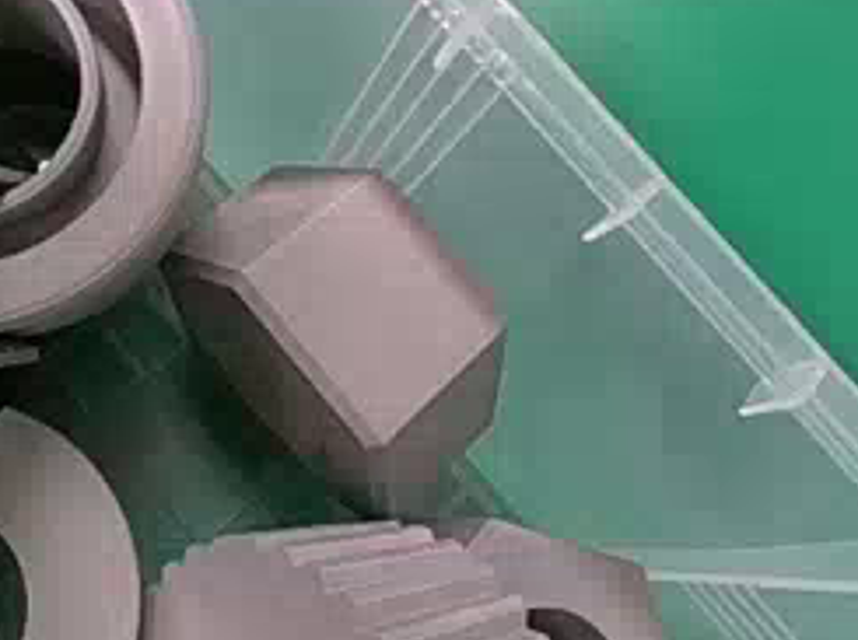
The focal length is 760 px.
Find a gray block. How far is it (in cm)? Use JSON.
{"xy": [348, 323], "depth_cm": 17.2}
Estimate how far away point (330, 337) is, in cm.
17.0
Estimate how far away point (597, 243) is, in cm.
15.6
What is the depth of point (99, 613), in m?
0.172
